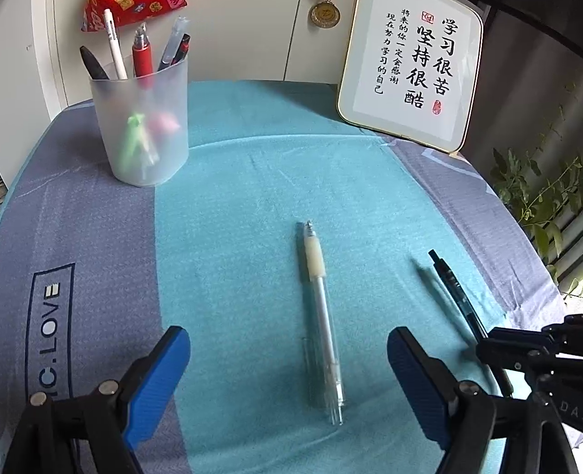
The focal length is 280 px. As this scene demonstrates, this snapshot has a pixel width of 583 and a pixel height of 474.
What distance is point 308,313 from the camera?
0.528 ft

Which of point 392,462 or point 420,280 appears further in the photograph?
point 420,280

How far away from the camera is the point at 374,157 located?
283 millimetres

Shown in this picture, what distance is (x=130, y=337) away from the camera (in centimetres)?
13.0

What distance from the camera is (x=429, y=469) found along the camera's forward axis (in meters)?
0.104

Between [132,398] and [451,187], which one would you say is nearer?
[132,398]

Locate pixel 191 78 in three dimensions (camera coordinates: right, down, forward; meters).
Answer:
(-0.217, -0.351, 0.514)

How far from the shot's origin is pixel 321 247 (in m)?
0.195

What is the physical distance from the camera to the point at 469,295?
0.623 feet

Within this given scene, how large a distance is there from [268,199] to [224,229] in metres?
0.046

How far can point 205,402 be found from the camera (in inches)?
4.63

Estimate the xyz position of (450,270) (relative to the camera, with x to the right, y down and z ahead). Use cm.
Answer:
(12.0, 2.4, 18.5)

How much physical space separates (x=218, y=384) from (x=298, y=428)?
1.85 inches

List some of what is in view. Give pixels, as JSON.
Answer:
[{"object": "clear pen", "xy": [321, 317]}]

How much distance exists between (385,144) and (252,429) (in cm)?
31.0

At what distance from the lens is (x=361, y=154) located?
0.282 m

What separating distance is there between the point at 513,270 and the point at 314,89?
364 millimetres

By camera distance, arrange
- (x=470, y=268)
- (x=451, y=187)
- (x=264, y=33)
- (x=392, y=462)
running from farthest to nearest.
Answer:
1. (x=264, y=33)
2. (x=451, y=187)
3. (x=470, y=268)
4. (x=392, y=462)
